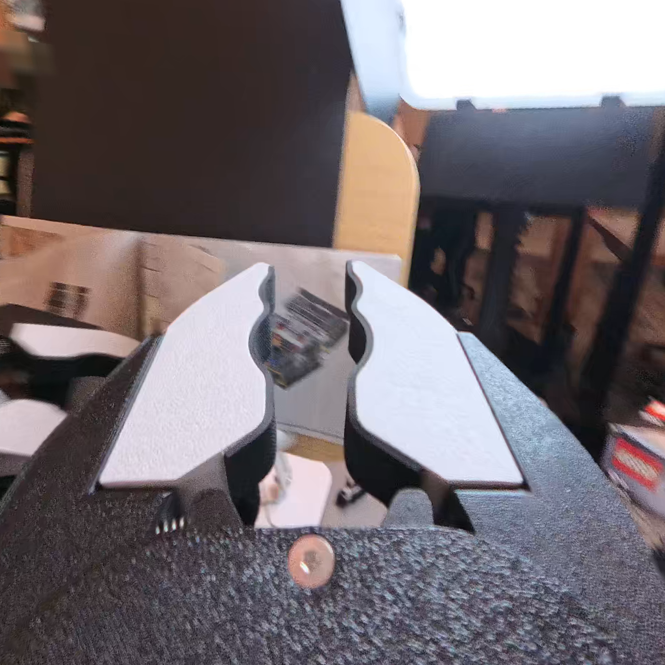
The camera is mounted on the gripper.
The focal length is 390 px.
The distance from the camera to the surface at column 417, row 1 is 24.2 cm.
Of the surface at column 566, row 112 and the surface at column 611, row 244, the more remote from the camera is the surface at column 611, row 244.
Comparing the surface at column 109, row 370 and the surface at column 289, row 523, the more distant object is the surface at column 289, row 523.
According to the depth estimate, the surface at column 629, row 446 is 32.6 cm from the camera.
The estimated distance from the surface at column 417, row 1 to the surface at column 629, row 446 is 36.4 cm.
